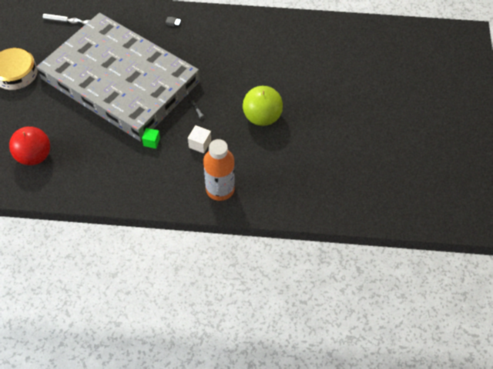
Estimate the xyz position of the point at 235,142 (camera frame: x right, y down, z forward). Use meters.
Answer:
(-0.021, -0.079, 1.269)

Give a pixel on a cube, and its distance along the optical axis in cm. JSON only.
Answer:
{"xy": [151, 137], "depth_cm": 124.3}

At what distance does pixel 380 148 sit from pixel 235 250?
2.837 ft

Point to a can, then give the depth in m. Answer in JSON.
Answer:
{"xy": [16, 68], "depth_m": 1.313}

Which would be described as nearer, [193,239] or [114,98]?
[114,98]

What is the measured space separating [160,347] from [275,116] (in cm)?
90.3

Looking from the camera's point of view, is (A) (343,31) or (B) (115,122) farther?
(A) (343,31)

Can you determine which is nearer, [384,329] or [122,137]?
[122,137]

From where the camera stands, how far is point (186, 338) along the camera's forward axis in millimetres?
1893

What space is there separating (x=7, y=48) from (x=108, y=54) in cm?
22.7

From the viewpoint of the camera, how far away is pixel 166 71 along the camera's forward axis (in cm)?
130.8

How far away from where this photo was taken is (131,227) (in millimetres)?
2073

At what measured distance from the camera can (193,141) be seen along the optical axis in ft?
4.05

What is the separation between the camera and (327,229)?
3.853ft

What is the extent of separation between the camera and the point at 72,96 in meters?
1.31

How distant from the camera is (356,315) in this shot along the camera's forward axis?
1.93 m

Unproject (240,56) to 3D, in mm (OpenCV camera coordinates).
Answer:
(-12, -262, 1381)

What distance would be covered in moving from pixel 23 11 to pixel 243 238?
0.94m

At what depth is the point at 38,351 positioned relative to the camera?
1.87 metres
